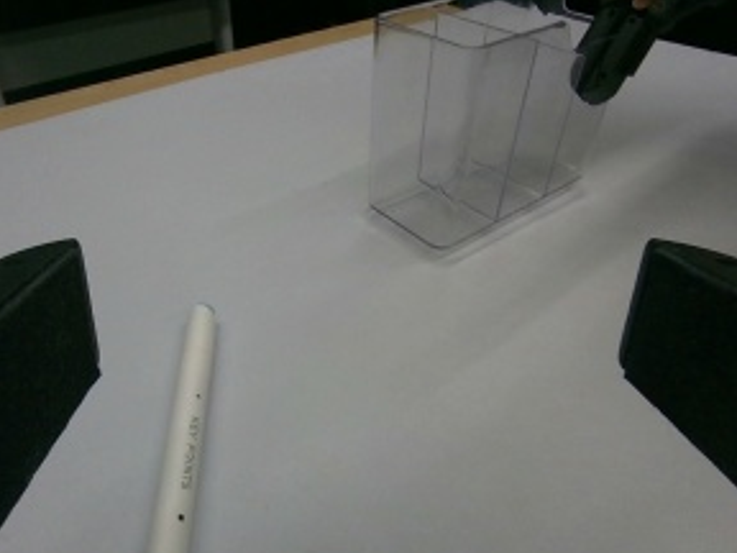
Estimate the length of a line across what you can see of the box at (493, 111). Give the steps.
Actual size ≈ 10.4 cm
Edges: (373, 132), (577, 98)
Size in the image = √((577 − 373)² + (132 − 98)²) = 207 px
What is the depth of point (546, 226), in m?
0.317
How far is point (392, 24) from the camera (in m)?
0.251
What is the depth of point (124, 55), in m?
1.804
